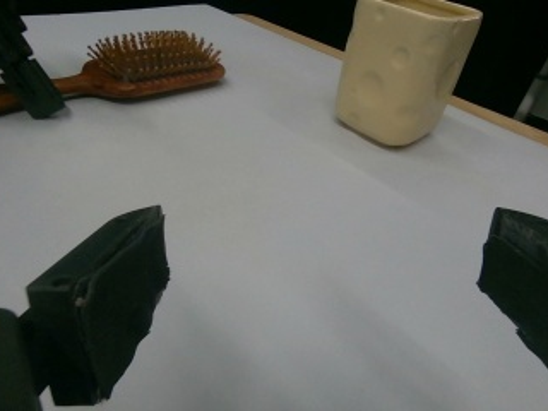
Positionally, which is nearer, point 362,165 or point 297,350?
point 297,350

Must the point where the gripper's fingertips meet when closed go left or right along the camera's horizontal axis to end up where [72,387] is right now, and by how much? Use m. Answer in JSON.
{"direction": "left", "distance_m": 0.047}

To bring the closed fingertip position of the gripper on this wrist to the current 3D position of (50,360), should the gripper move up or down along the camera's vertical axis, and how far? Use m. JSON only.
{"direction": "down", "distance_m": 0.019}

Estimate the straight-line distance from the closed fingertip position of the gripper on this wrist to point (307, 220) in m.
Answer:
0.130

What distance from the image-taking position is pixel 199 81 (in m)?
0.367

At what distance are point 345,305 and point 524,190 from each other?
210 mm

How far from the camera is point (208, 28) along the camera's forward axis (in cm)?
55.3

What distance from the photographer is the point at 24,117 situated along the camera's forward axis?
30.2cm

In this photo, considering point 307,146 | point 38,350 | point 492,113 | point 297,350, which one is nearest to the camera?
point 38,350

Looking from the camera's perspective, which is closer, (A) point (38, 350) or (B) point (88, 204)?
(A) point (38, 350)

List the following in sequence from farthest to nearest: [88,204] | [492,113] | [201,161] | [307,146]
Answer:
1. [492,113]
2. [307,146]
3. [201,161]
4. [88,204]

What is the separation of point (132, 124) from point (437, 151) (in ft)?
0.884

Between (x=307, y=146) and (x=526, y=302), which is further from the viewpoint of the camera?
(x=307, y=146)

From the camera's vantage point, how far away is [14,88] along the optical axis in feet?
0.932

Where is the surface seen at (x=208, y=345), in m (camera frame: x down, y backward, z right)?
(0.063, -0.168, -0.029)

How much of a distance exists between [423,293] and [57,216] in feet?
0.703

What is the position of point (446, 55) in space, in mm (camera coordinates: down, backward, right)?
(-113, -275, 130)

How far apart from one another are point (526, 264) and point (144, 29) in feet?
1.815

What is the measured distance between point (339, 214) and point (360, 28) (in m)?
0.157

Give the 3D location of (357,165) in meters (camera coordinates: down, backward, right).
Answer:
(-0.033, -0.301, 0.068)

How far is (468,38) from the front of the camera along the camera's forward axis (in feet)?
0.941

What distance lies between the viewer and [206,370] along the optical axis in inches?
6.27

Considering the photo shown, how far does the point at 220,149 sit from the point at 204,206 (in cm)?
7.1

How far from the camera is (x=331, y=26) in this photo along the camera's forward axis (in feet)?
4.916

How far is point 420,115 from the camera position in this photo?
1.000ft

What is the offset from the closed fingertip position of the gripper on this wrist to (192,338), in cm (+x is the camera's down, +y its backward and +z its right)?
(5.4, -5.8, -4.9)

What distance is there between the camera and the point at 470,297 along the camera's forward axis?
0.671 feet
